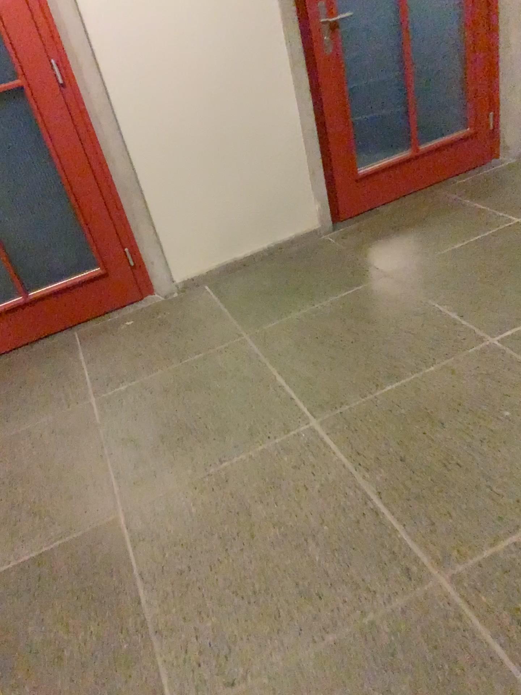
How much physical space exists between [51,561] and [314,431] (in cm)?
90

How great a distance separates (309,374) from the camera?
2.18 meters

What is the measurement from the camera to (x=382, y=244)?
9.55 feet

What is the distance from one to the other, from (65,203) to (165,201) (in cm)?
47

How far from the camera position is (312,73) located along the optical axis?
2.85 metres

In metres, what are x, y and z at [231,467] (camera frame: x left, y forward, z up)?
(0.09, 1.87, -0.41)

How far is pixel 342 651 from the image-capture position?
4.28 feet

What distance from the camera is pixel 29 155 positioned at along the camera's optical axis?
257 cm

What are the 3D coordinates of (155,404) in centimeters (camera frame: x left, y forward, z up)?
(41, 225, -25)

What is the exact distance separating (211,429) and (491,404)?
0.94 m

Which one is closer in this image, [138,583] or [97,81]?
[138,583]

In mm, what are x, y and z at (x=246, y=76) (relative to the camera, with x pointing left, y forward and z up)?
(57, 2688, 1230)

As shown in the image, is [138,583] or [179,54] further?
[179,54]

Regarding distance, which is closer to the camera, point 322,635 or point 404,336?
point 322,635

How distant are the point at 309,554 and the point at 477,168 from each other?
2.76m

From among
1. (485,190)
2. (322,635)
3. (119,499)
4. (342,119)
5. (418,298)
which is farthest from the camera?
(485,190)

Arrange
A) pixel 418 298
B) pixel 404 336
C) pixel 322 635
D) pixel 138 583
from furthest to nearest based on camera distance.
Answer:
pixel 418 298 → pixel 404 336 → pixel 138 583 → pixel 322 635

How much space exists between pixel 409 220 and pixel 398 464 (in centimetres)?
174

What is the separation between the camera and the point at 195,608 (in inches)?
58.2

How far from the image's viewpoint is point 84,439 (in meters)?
2.16

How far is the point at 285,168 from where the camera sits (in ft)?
9.73

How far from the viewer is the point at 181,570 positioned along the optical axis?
1.58m

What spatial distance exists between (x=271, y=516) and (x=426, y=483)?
0.45 metres
